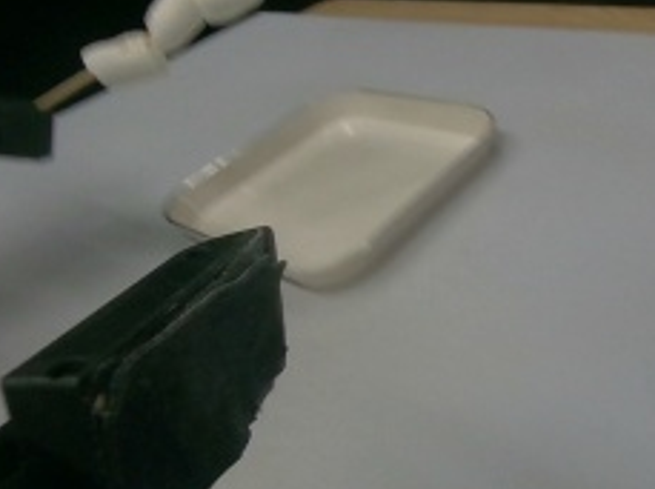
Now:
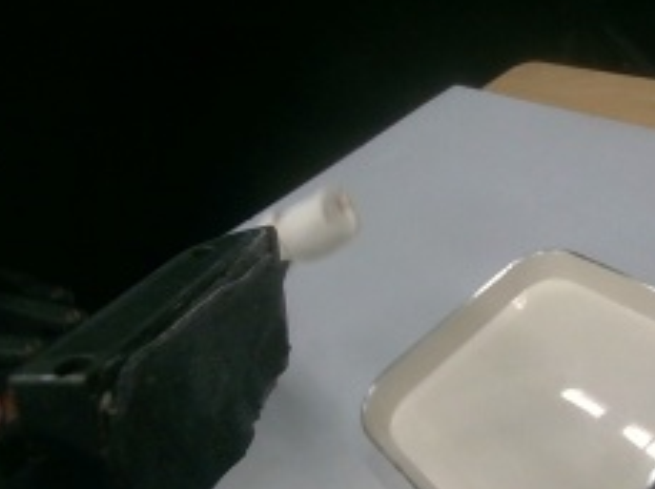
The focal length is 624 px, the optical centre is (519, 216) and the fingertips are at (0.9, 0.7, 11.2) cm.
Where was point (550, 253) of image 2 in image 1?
[345, 95]
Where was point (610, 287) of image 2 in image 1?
[402, 114]
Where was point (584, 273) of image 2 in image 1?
[379, 107]
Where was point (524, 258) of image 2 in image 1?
[319, 100]
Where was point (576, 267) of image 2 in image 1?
[371, 104]
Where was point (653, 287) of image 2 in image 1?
[436, 103]
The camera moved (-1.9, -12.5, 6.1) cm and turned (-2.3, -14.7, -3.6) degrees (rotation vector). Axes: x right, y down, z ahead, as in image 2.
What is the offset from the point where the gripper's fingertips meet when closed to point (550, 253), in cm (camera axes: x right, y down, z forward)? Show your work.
Same point in image 1: (345, 95)
Lens distortion: small
Without the rotation = (345, 95) rotated by (2.3, 14.7, 3.6) degrees = (517, 68)
Shift in y = 68 − 253 = -185 px
Pixels from centre = 68 − 216 = -148 px
Depth = (focal length × move down − pixels from centre × move ahead) / shift = (624 × (-12.5) − (-148) × 6.1) / (-185) = (-7800 − (-902.8)) / (-185) = -6897.2 / (-185) = 37.3 cm
Right of the camera = (x − centre x) × depth / focal length = (550 − 519) × 37.3 / 624 = 1.9 cm
Down from the camera = (y − centre y) × depth / focal length = (253 − 216) × 37.3 / 624 = 2.2 cm
Offset = (right, down, depth) − fingertips = (1.9, 2.2, 37.3) − (0.9, 0.7, 11.2) = (1.0, 1.5, 26.1) cm
Between the fingers? no
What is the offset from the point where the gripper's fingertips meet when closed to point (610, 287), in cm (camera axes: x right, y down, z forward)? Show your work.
Same point in image 1: (402, 114)
Lens distortion: small
Without the rotation = (402, 114) rotated by (2.3, 14.7, 3.6) degrees = (571, 87)
Shift in y = 87 − 287 = -200 px
Pixels from centre = 87 − 216 = -129 px
Depth = (focal length × move down − pixels from centre × move ahead) / shift = (624 × (-12.5) − (-129) × 6.1) / (-200) = (-7800 − (-786.9)) / (-200) = -7013.1 / (-200) = 35.1 cm
Right of the camera = (x − centre x) × depth / focal length = (610 − 519) × 35.1 / 624 = 5.1 cm
Down from the camera = (y − centre y) × depth / focal length = (287 − 216) × 35.1 / 624 = 4.0 cm
Offset = (right, down, depth) − fingertips = (5.1, 4.0, 35.1) − (0.9, 0.7, 11.2) = (4.2, 3.3, 23.9) cm
Between the fingers? no
